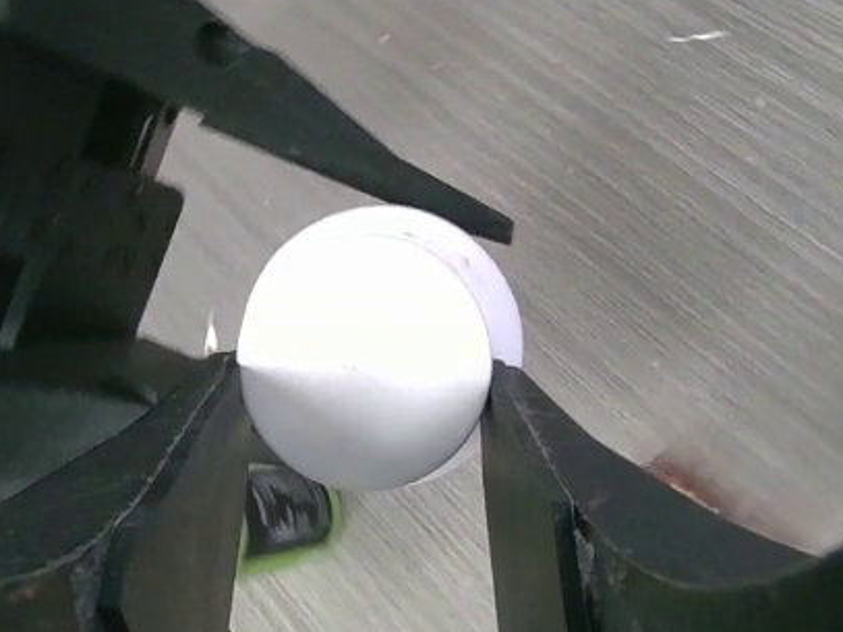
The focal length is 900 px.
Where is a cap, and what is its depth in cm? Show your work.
Position in the image: (369, 349)
Edge pixels: (292, 465), (453, 226)
Size in the image = √((453 - 292)² + (465 - 226)²) = 288 px
Physical size ≈ 4.7 cm
Depth = focal length × physical size / size in the image = 900 × 4.7 / 288 = 14.7 cm
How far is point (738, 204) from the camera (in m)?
0.382
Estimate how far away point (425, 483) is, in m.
0.430
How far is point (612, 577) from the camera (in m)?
0.067
